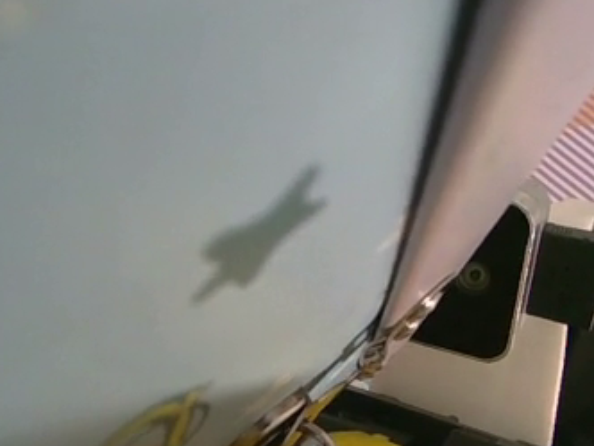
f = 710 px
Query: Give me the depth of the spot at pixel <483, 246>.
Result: approximately 165 millimeters
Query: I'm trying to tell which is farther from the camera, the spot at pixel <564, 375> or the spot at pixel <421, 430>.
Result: the spot at pixel <564, 375>
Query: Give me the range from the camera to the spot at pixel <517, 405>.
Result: approximately 182 millimeters
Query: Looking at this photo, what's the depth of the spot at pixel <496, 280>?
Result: approximately 165 millimeters
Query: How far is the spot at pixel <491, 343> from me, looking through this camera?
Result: approximately 170 millimeters
